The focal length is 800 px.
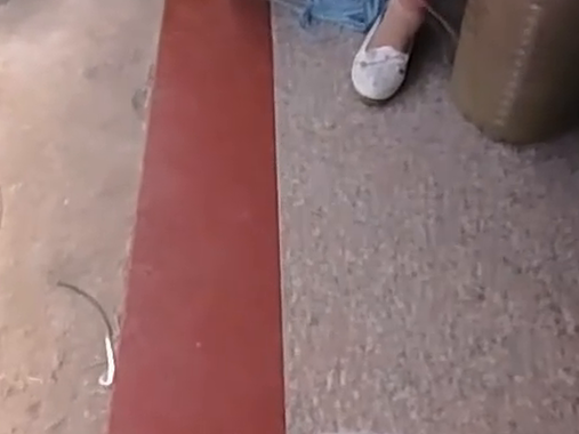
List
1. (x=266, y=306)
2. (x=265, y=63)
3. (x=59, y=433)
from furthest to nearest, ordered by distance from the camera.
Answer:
1. (x=265, y=63)
2. (x=266, y=306)
3. (x=59, y=433)

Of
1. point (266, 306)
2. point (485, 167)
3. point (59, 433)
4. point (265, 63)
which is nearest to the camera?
point (59, 433)

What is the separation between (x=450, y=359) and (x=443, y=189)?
0.294m

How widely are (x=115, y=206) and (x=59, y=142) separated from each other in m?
0.183

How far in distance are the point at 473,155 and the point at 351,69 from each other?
0.268m

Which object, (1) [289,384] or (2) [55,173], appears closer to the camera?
(1) [289,384]

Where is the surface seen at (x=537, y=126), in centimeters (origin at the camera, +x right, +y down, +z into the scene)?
(38.6, -14.3, 127.0)

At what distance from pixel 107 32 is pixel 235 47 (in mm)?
250

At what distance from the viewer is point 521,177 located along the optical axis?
1.241 m

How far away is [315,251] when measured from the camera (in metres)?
1.139

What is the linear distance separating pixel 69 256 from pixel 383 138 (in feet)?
1.718

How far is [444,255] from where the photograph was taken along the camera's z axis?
3.750 feet

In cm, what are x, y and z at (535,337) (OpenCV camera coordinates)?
(31.5, 15.5, 105.9)

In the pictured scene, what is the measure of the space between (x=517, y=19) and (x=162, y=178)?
0.576 meters

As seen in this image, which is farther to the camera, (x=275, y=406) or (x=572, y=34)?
(x=572, y=34)

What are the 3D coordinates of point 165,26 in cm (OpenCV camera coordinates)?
(-23.4, -35.6, 147.1)

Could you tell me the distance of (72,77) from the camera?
54.96 inches

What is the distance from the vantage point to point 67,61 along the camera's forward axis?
142.8 cm

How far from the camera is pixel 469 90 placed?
1.290 metres

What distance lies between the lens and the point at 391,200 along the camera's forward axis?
3.949 feet

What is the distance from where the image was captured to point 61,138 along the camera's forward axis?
4.306 ft

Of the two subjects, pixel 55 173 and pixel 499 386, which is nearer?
pixel 499 386

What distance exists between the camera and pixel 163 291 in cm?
107.9
